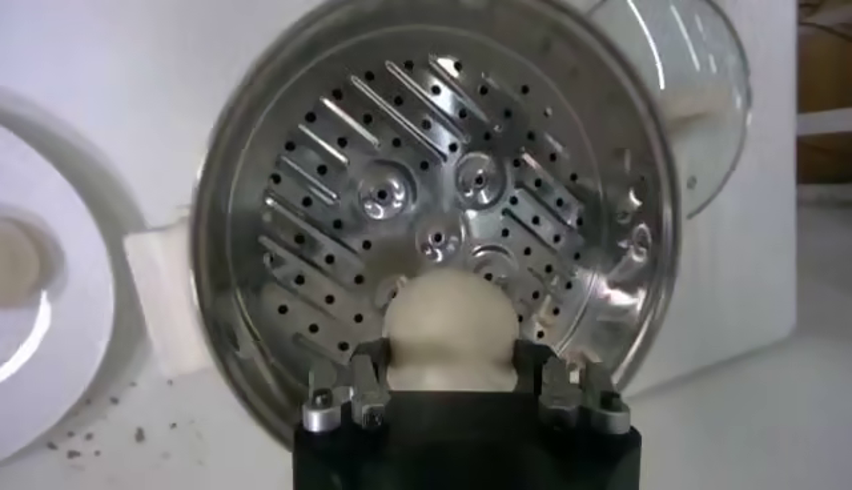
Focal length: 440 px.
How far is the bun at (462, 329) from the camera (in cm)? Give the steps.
Physical size ≈ 7.3 cm
Edges: (384, 329), (518, 329)
Size in pixels = 518 − 384 = 134 px
Distance from the camera = focal length × physical size / size in pixels = 440 × 7.3 / 134 = 24.0 cm
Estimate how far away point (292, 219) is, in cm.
28.7
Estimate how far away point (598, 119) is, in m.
0.317
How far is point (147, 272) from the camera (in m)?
0.222
